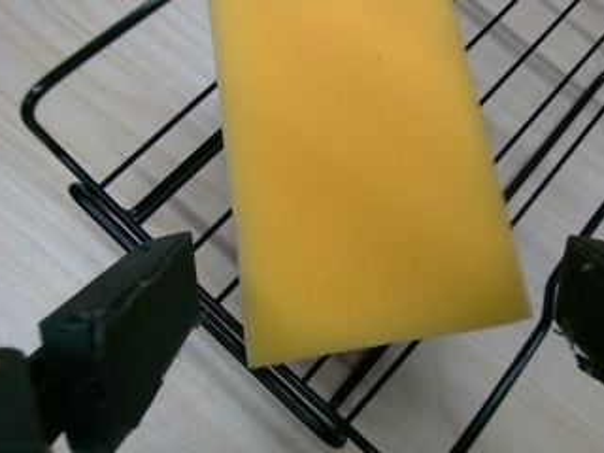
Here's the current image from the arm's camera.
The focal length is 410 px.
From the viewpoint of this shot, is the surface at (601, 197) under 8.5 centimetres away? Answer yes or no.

no

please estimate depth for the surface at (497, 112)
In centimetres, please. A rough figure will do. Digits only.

18

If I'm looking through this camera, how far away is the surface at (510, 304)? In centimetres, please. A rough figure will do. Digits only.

10

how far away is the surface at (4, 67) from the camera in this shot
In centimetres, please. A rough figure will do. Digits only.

18

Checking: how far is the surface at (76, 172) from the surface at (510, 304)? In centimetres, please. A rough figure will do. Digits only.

13

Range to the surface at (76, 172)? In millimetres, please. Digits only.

133

